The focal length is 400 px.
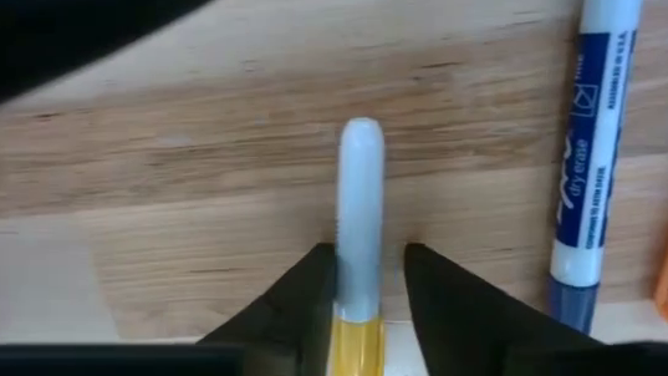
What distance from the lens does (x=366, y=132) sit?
0.088 m

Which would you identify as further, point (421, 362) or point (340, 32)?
point (421, 362)

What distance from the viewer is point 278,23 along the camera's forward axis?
0.280ft

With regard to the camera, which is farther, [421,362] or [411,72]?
[421,362]

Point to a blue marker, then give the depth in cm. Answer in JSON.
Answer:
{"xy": [590, 153], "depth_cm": 8.6}

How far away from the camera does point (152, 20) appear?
86mm

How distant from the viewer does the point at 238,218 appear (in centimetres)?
10.2

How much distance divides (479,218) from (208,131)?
69mm

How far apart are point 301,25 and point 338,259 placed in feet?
0.174

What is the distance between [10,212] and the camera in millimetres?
104

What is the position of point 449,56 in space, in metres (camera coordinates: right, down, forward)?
(0.025, -0.028, 0.087)

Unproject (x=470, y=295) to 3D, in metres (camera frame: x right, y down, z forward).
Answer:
(0.025, 0.020, 0.074)

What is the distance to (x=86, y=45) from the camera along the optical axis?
8.8 cm

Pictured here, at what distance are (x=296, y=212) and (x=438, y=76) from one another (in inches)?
1.82

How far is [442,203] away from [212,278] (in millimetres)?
64

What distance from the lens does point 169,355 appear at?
0.035 meters

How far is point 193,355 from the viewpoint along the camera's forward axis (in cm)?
3.5
